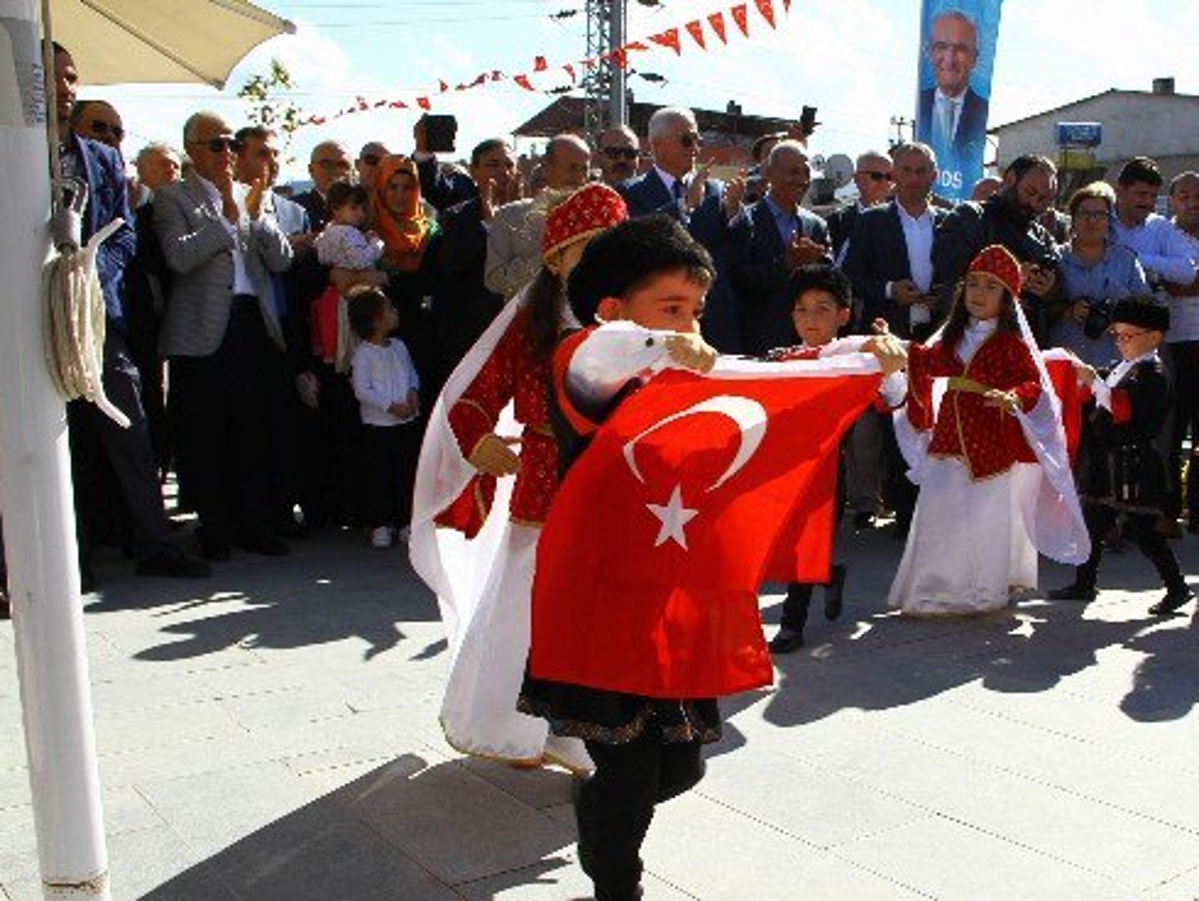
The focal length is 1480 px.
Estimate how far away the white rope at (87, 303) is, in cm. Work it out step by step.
Edges: (70, 209), (83, 401)
Actual span ≈ 28.7 cm
Span in the image = √((83 - 70)² + (401 - 209)²) = 192 px
Distance from the camera = focal length · actual span / span in the image = 1480 · 28.7 / 192 = 221.2 cm
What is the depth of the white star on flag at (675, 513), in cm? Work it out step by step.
Edges: (677, 486), (677, 545)
Actual span ≈ 12.8 cm
Span in the image = 545 - 486 = 59 px
Distance from the camera = focal length · actual span / span in the image = 1480 · 12.8 / 59 = 321.1 cm
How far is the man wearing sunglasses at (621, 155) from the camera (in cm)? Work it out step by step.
Edges: (618, 125), (618, 187)
Actual span ≈ 35.4 cm
Span in the image = 187 - 125 = 62 px
Distance from the camera = focal length · actual span / span in the image = 1480 · 35.4 / 62 = 845.0 cm
